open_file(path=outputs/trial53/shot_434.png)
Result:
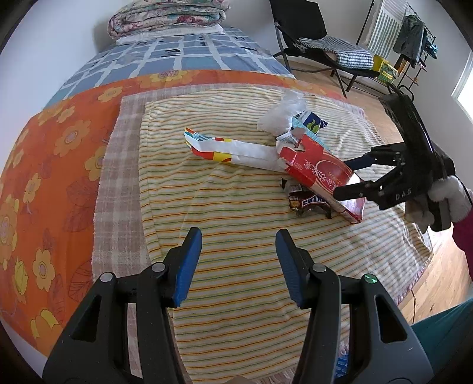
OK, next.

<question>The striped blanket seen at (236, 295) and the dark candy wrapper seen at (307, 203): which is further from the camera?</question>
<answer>the dark candy wrapper</answer>
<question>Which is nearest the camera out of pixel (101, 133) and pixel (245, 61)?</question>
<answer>pixel (101, 133)</answer>
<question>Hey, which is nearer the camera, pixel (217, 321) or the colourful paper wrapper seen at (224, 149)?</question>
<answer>pixel (217, 321)</answer>
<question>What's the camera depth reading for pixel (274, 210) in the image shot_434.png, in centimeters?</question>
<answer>21.8cm</answer>
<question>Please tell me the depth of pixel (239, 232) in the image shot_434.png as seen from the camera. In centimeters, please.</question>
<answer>19.6cm</answer>
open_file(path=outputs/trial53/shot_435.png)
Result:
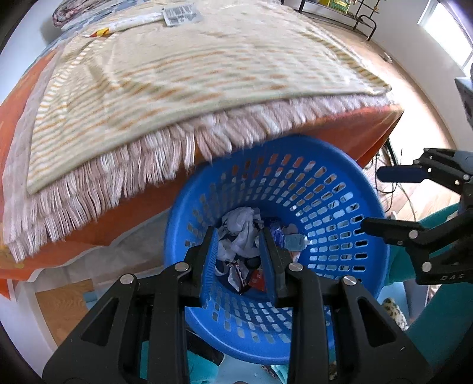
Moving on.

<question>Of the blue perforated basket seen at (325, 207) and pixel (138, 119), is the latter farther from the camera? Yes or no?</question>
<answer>no</answer>
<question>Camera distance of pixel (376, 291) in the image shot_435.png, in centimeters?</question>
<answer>13.7cm</answer>
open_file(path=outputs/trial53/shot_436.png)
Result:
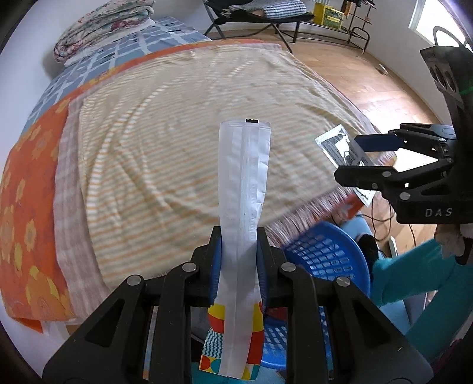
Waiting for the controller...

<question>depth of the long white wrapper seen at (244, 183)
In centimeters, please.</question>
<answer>11.9cm</answer>
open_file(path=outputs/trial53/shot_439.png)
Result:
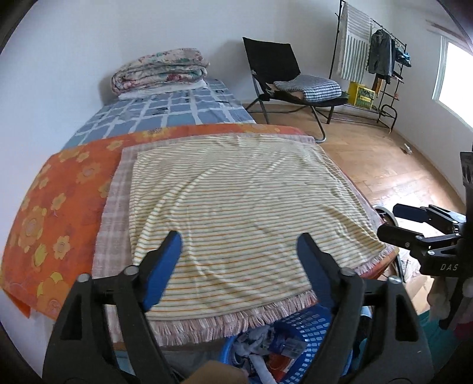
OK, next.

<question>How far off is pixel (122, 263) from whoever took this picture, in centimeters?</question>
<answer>25.0cm</answer>
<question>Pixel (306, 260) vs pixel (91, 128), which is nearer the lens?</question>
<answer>pixel (306, 260)</answer>
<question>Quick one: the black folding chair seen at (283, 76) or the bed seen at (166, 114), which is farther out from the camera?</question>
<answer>the black folding chair</answer>
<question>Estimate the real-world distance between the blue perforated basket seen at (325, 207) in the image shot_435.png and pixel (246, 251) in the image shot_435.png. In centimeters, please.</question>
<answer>17.8cm</answer>
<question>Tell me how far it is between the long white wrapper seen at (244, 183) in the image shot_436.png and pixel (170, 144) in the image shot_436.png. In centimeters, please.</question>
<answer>17.1cm</answer>
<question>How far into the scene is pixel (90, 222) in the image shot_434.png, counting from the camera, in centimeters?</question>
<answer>17.8cm</answer>
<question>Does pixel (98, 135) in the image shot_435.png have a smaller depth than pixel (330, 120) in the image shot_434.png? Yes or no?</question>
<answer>yes</answer>
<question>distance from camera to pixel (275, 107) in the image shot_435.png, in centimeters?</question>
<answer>13.9cm</answer>
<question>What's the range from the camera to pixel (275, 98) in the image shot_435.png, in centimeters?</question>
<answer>14.1cm</answer>
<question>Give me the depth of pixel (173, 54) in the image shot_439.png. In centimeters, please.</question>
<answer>95.6cm</answer>
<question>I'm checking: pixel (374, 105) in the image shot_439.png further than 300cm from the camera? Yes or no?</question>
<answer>no</answer>
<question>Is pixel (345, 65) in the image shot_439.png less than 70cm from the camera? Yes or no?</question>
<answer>no</answer>
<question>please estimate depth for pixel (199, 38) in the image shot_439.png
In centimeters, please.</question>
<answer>130.3cm</answer>
